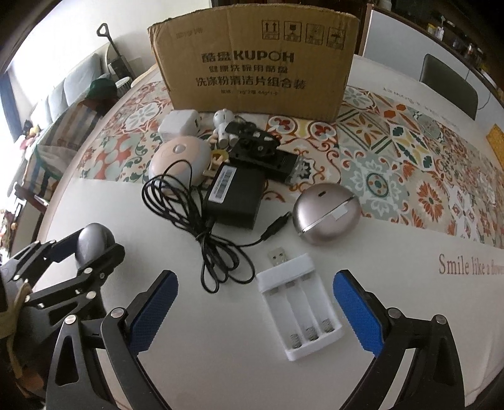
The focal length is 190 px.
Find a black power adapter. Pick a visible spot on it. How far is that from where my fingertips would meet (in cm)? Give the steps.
Where the fingertips would meet: at (256, 270), depth ≈ 12.9 cm
Black power adapter: at (236, 197), depth ≈ 14.9 cm
Ahead = object depth - fingertip depth = 14.9 - 12.9 = 2.0 cm
Right of the fingertips ≈ -1.5 cm
Down from the fingertips ≈ -5.2 cm
Distance = √(ahead² + right² + down²) = √(2.0² + (-1.5)² + (-5.2)²) = 5.8 cm
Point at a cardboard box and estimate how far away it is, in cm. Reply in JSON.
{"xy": [255, 63], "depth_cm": 16.1}
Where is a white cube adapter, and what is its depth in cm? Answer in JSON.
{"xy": [178, 125], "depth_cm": 19.8}
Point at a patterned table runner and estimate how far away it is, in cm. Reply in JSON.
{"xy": [409, 151], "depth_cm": 20.5}
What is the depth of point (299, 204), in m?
0.153
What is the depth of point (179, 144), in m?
0.174
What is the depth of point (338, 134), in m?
0.216
